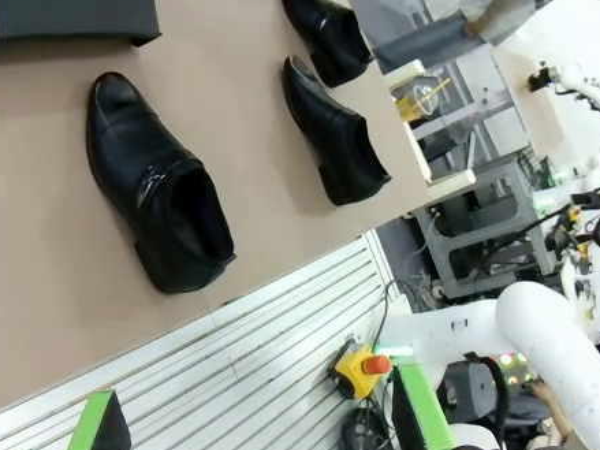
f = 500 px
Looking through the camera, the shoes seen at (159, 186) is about 485 mm away.
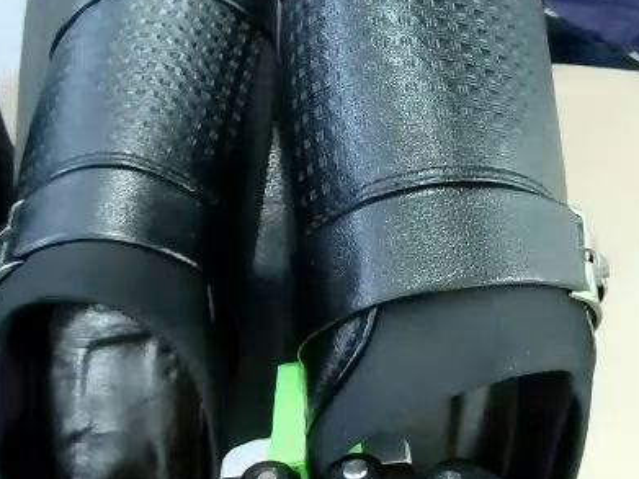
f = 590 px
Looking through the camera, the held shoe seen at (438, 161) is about 114 mm away.
